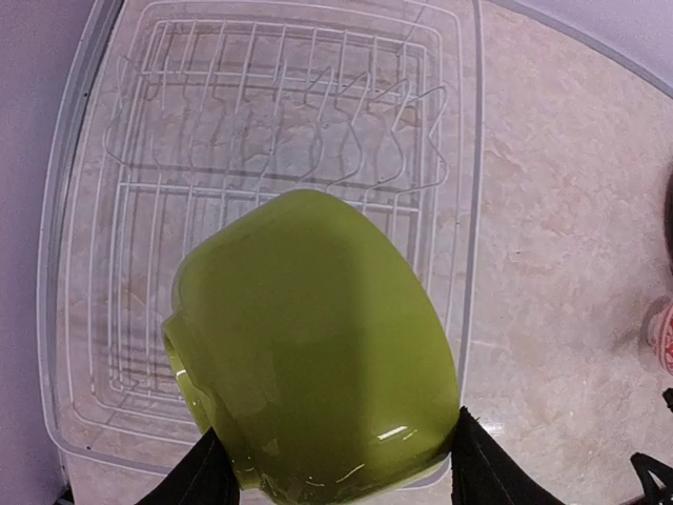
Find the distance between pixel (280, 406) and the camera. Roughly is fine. 8 cm
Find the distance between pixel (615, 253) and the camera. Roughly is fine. 38 cm
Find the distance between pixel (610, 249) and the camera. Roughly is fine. 38 cm
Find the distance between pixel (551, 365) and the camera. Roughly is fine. 37 cm
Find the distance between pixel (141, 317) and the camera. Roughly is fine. 32 cm
